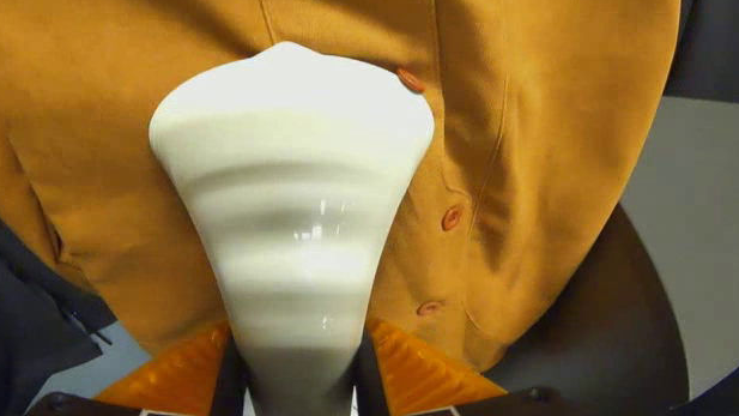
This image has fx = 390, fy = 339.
**which is nearer, the surface at (x=59, y=349) or the surface at (x=158, y=374)**
The surface at (x=158, y=374)

**Find the distance between the surface at (x=29, y=26) and the camera. Answer in meters.**
0.089 meters

**Say how far the surface at (x=59, y=349) is from the surface at (x=29, y=26). Answer in meters.**
1.170 meters

**How far away from the viewer does the surface at (x=550, y=151) sit (meters)?**
0.192 meters

**I'm trying to figure out how much farther back the surface at (x=595, y=184) is than the surface at (x=169, y=360). Any idea (meters)?**
0.096 meters

**Give the 3D distance separating the surface at (x=158, y=374) and the surface at (x=94, y=357). Answer in meters.**
1.220 meters

